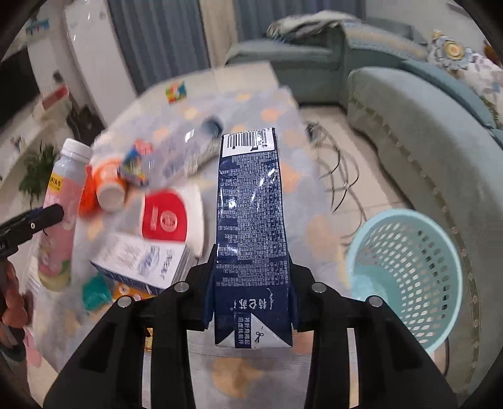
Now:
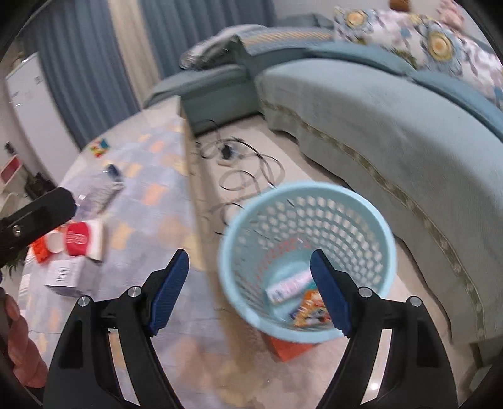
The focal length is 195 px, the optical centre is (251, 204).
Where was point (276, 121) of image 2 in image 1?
[359, 121]
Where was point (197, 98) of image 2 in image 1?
[283, 71]
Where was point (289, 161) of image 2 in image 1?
[365, 166]
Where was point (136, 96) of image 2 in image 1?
[209, 50]
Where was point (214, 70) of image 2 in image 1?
[305, 49]
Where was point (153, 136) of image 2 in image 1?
[257, 99]
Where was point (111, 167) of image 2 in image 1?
[213, 121]
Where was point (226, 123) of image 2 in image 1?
[304, 104]
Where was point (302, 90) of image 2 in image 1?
[401, 105]
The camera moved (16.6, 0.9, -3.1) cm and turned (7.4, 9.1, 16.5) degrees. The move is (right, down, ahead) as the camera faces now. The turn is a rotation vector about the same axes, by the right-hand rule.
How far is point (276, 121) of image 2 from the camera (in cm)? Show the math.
Same point in image 1: (359, 121)
Lens distortion: too large to triangulate
Estimated depth ≈ 104.3 cm
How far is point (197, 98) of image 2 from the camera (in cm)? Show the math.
Same point in image 1: (283, 71)
Lens distortion: too large to triangulate
Estimated depth ≈ 108.8 cm
